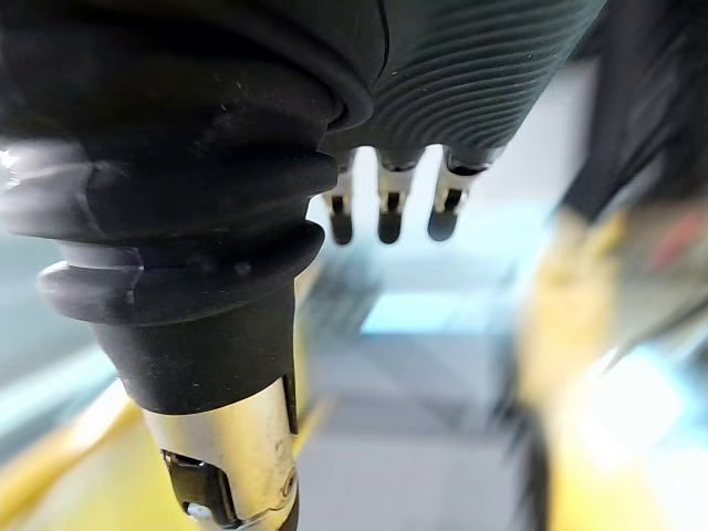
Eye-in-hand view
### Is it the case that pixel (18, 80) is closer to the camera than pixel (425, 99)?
Yes.

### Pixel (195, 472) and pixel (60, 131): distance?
Around 7.6 cm, point to point.

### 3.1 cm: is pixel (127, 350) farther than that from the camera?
Yes.

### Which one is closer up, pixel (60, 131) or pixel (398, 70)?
Looks like pixel (60, 131).

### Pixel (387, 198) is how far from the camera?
Somewhere near 16.0 cm.

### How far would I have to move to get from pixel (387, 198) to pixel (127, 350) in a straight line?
About 12.6 cm apart.

